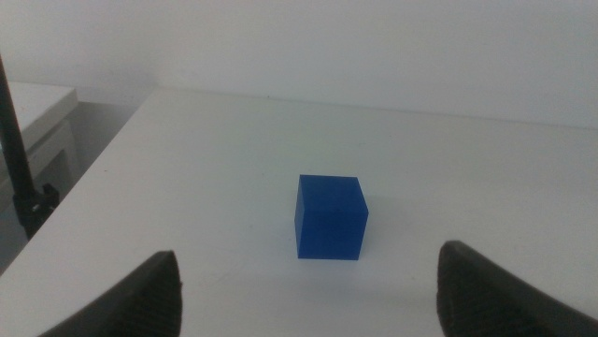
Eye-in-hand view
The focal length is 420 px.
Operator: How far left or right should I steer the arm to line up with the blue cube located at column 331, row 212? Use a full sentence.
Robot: Taken left-right from the claw, the blue cube located at column 331, row 212 is located 2.0 cm to the right.
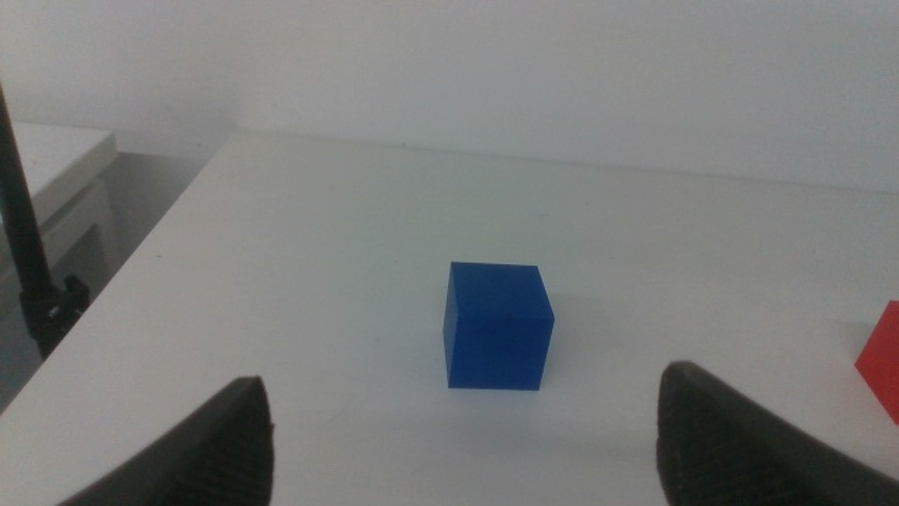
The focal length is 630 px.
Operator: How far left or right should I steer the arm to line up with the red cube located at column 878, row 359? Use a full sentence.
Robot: Taken left-right from the claw, the red cube located at column 878, row 359 is located 24.3 cm to the right.
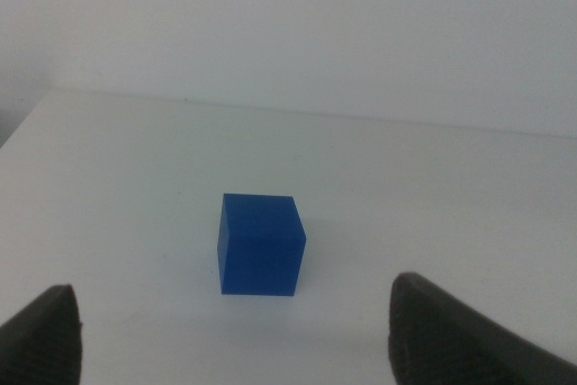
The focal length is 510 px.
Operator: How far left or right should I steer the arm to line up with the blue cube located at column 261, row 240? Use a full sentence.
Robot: Taken left-right from the claw, the blue cube located at column 261, row 240 is located 2.0 cm to the right.
